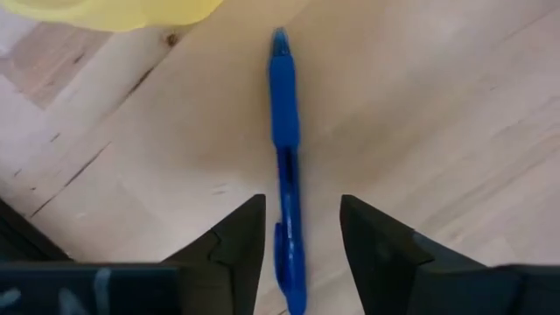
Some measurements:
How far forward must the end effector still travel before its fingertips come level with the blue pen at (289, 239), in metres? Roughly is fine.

0.01

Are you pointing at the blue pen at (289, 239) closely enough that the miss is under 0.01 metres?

No

